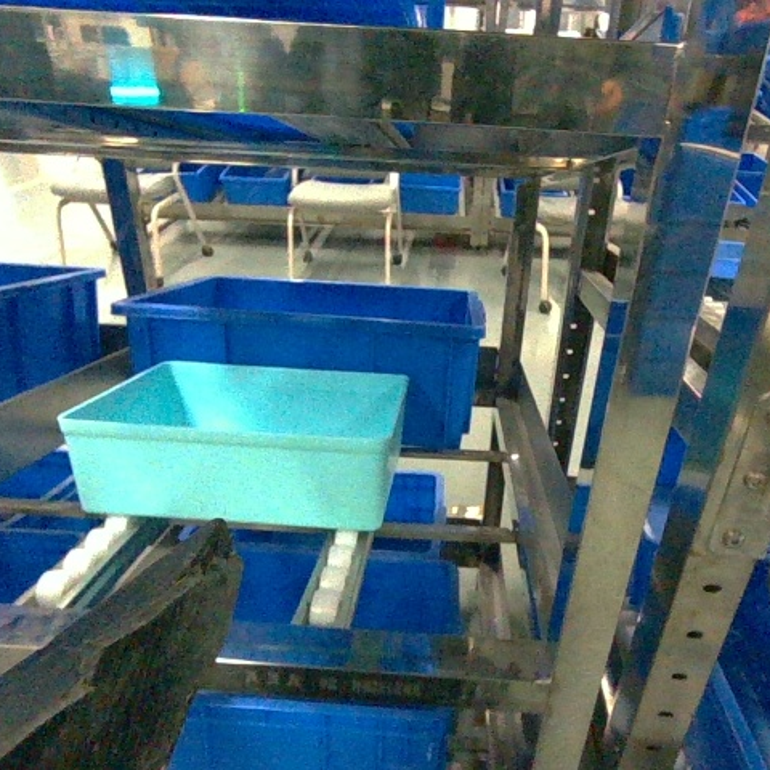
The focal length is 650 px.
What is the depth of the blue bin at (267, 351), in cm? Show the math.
Actual span ≈ 45.8 cm
Edge pixels: (130, 338), (475, 372)
Apparent span = √((475 − 130)² + (372 − 338)²) = 347 px
Distance from the camera = focal length × actual span ÷ apparent span = 650 × 45.8 ÷ 347 = 85.8 cm
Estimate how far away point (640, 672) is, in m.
0.53
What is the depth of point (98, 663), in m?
0.07
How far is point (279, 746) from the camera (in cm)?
74.8
